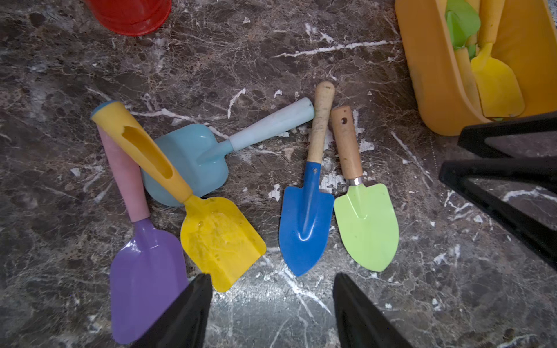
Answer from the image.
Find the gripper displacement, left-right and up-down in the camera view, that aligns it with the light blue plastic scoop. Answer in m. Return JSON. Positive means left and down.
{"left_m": 0.091, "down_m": -0.014}

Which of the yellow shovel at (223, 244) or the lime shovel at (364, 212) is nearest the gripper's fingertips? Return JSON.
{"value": "yellow shovel"}

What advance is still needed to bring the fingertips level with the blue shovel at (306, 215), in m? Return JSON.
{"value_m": 0.122}

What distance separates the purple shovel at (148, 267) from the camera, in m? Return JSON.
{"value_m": 0.195}

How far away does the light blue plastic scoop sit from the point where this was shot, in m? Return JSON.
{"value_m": 0.218}

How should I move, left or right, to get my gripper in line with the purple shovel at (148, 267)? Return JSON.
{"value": "left"}

